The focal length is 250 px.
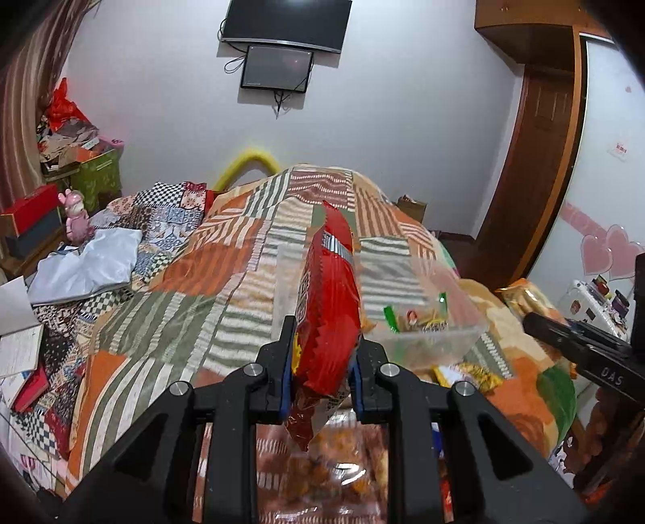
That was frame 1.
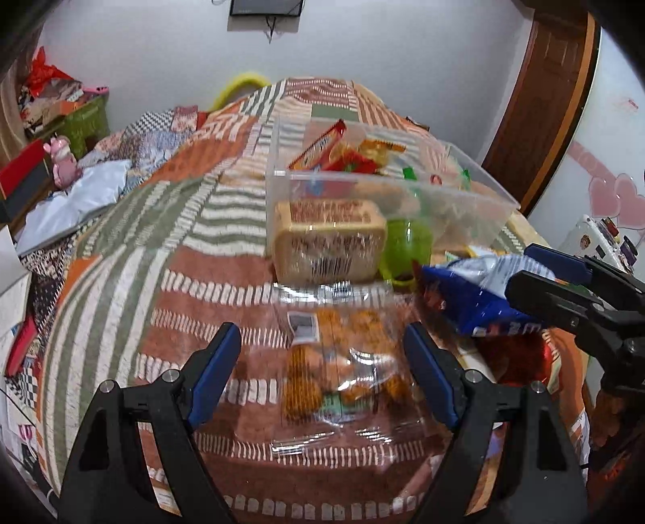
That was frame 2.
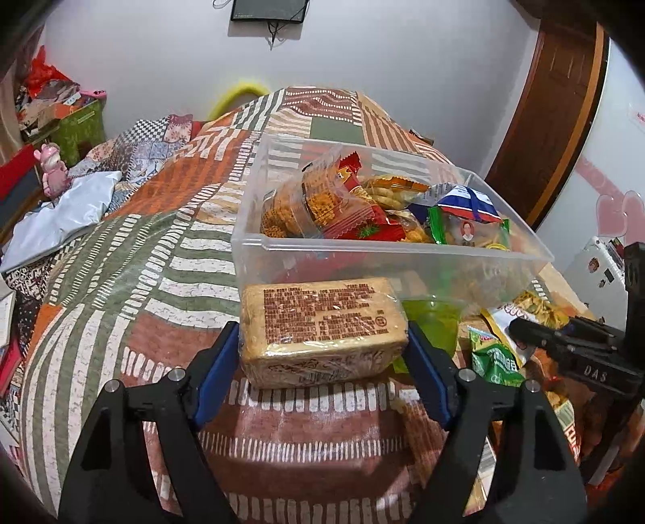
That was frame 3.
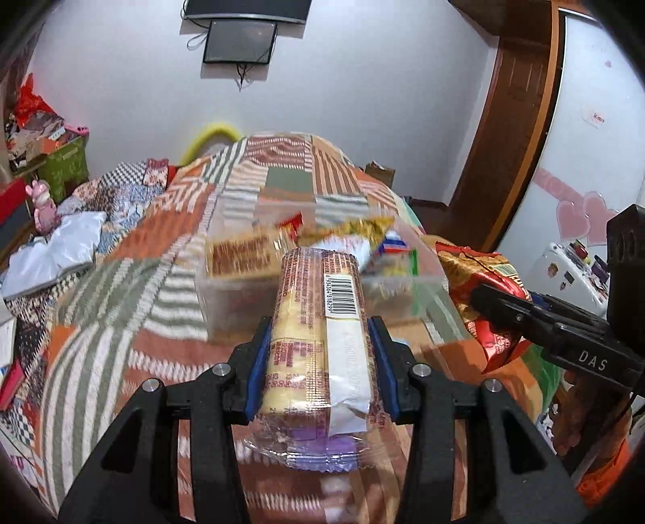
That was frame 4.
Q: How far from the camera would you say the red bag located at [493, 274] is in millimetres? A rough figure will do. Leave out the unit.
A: 138
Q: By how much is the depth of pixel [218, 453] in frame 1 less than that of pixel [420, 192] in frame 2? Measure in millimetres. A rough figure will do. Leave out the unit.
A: 137
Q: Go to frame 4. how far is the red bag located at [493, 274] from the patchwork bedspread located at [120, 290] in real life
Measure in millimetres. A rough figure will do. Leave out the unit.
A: 377
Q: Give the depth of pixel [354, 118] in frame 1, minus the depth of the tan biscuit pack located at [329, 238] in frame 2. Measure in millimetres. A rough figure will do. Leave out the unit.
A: 1294
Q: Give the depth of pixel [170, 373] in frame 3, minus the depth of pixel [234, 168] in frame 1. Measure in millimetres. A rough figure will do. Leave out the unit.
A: -1389
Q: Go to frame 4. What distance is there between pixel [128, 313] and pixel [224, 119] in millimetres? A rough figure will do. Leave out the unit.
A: 1483
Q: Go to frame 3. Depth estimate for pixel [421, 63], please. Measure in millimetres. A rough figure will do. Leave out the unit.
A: 1179
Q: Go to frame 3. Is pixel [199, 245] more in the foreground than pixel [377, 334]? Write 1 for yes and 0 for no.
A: 0
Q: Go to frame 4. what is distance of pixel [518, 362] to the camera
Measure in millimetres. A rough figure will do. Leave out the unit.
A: 243
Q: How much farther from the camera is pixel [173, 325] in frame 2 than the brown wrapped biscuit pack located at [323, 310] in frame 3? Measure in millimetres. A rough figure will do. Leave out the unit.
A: 39
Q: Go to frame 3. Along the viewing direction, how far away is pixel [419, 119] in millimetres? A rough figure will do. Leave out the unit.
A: 1520
